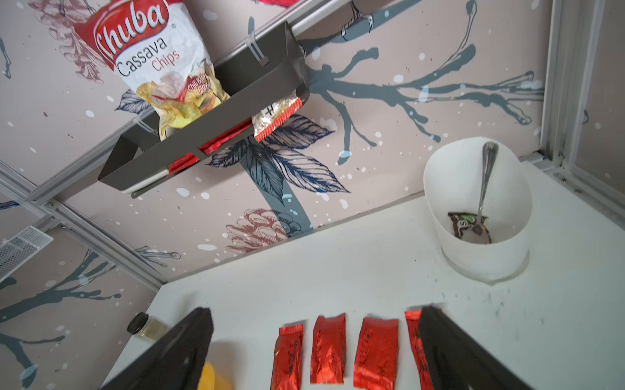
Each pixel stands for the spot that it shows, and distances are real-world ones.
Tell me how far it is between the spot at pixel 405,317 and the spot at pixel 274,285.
About 30.7 cm.
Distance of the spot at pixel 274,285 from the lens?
About 53.5 cm.
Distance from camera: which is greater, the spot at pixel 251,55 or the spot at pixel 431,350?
The spot at pixel 251,55.
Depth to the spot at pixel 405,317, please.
About 34.7 cm.
